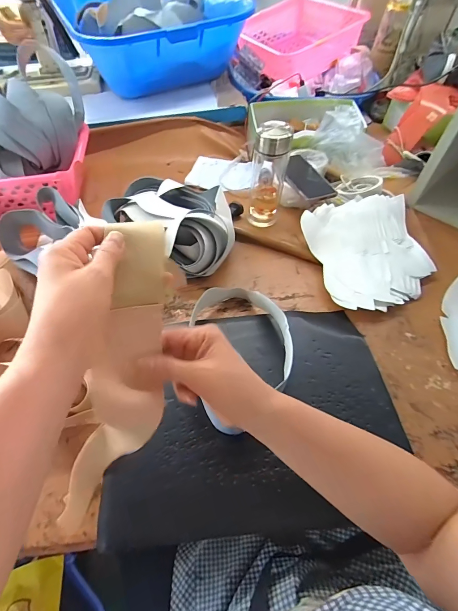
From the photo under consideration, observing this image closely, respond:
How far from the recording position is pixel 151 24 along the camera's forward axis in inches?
37.41

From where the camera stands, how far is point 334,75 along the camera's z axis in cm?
112.4

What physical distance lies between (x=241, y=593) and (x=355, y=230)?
25.06 inches

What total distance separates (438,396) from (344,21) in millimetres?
1243

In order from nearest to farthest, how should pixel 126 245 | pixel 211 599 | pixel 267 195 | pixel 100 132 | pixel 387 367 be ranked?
1. pixel 126 245
2. pixel 211 599
3. pixel 387 367
4. pixel 267 195
5. pixel 100 132

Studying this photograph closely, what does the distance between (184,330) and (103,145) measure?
2.548 ft

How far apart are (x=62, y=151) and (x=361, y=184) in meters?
0.68

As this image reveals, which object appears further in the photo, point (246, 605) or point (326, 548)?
point (326, 548)

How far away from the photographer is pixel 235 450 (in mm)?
443

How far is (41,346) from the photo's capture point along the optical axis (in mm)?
204

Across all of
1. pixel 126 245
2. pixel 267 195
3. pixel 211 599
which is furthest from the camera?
pixel 267 195

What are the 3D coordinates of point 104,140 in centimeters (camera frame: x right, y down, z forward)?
(-34.1, -44.7, 86.2)

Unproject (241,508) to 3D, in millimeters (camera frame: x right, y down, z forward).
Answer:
(14, 287, 460)

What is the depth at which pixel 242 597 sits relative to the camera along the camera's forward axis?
0.41 m

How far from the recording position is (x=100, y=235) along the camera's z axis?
0.921 ft

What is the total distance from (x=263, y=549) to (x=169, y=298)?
42.6cm

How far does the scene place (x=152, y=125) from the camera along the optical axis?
0.90 metres

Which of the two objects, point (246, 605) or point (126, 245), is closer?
point (126, 245)

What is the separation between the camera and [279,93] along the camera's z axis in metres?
1.10

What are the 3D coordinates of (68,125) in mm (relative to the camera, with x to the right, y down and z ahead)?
(-350, -389, 680)

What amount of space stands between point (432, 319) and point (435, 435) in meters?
0.20

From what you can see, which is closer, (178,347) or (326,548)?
(178,347)

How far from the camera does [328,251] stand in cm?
65.3
